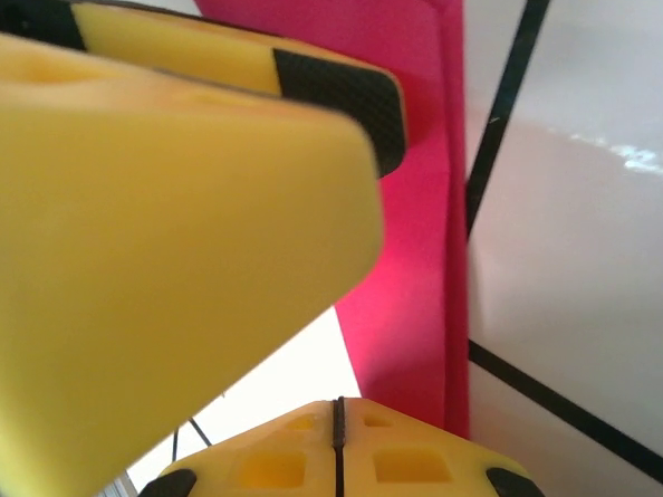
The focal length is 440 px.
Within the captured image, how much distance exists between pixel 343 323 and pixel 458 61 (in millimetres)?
63

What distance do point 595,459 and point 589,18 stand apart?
6.8 centimetres

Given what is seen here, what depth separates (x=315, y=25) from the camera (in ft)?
0.33

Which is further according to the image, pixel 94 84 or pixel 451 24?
pixel 451 24

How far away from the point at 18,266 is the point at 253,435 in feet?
0.18

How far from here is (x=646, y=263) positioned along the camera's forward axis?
62 mm

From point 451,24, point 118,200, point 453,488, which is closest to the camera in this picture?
point 118,200

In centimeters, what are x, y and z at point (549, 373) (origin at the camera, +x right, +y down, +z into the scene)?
(3.7, 2.1, 7.4)

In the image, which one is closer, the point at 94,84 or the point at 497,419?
the point at 94,84

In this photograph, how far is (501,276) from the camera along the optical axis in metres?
0.08

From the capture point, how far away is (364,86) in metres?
0.07

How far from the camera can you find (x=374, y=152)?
0.254ft

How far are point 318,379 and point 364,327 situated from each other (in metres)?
0.03

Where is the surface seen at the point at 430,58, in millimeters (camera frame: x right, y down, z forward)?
(18, -35, 82)

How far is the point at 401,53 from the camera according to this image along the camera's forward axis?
8.6 cm

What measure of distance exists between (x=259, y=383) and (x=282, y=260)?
0.11m

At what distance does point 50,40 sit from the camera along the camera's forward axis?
0.269 feet

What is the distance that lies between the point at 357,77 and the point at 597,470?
7.5 cm

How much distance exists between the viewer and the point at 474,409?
85 millimetres

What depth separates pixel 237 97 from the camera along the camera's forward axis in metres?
0.04

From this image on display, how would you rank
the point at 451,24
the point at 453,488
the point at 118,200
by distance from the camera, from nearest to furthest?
1. the point at 118,200
2. the point at 453,488
3. the point at 451,24

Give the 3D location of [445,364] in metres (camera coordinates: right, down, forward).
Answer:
(0.023, 0.023, 0.088)

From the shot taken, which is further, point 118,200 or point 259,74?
point 259,74
